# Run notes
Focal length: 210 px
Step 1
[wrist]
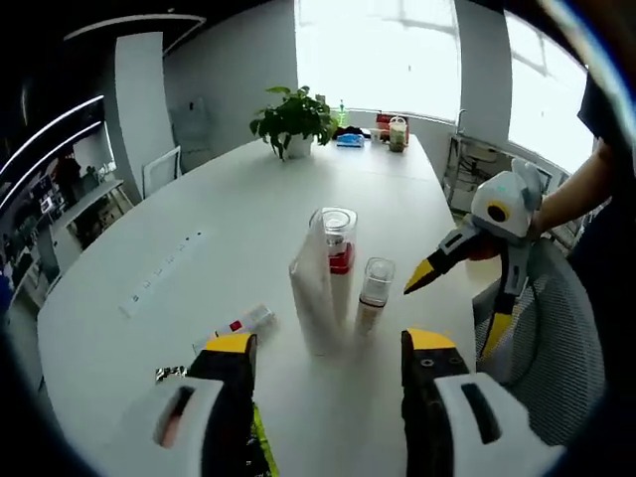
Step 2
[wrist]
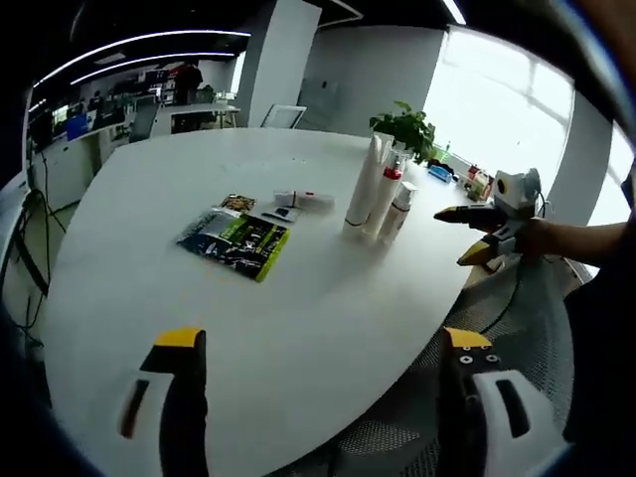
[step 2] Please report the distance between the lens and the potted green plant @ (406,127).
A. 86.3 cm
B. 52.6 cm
A. 86.3 cm
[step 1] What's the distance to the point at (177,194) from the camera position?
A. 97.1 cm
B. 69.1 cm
B. 69.1 cm
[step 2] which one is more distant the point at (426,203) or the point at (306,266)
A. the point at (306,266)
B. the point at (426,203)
B. the point at (426,203)
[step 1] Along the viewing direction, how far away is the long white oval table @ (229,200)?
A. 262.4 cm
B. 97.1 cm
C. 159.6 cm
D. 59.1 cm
D. 59.1 cm
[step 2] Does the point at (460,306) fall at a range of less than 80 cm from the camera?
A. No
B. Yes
B. Yes
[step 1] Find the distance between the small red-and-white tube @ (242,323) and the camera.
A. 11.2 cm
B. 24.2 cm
B. 24.2 cm
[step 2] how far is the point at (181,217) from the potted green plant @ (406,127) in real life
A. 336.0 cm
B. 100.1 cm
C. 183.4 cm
B. 100.1 cm
